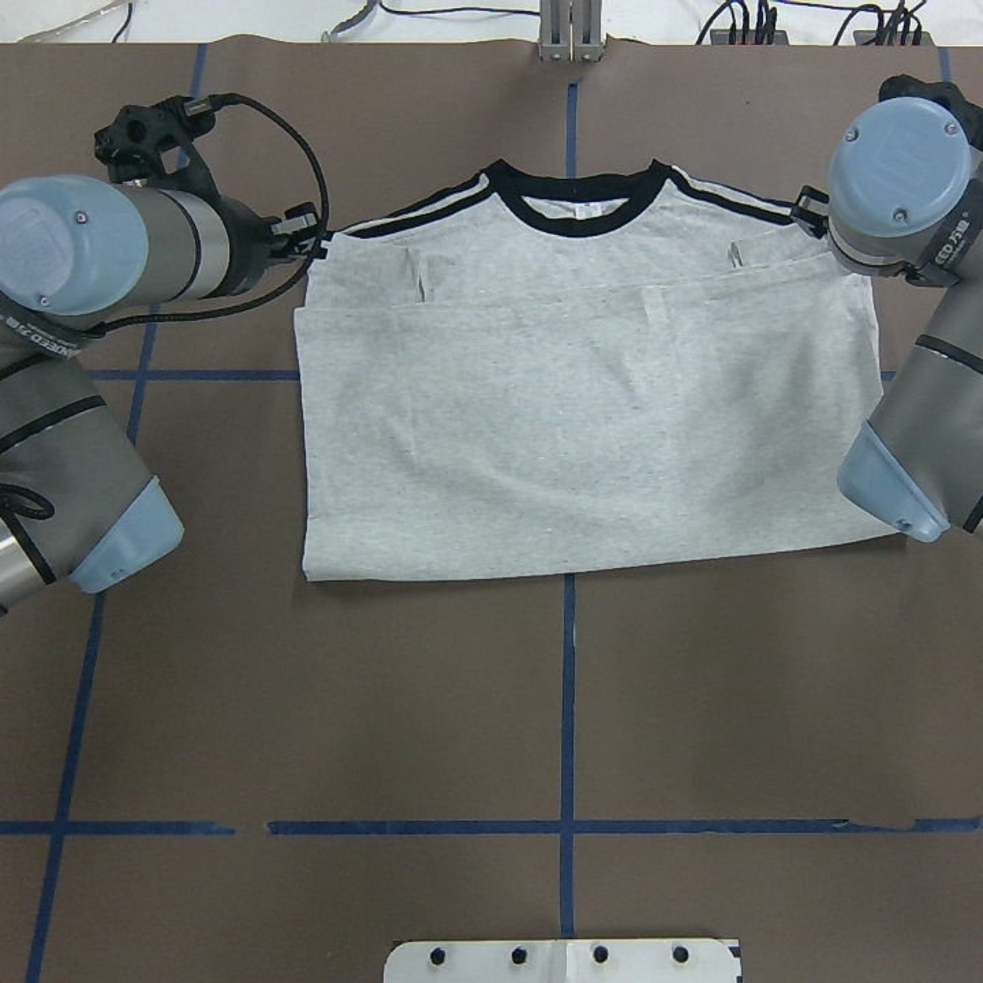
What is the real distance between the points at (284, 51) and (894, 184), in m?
0.762
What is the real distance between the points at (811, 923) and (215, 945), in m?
0.454
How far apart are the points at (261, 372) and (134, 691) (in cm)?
30.5
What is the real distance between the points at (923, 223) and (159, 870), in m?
0.717
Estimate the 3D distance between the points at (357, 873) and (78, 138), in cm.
78.5
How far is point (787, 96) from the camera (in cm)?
102.0
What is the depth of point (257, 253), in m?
0.701
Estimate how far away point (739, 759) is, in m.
0.781
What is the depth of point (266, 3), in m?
1.199
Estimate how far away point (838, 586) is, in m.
0.829
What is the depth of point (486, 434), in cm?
86.9
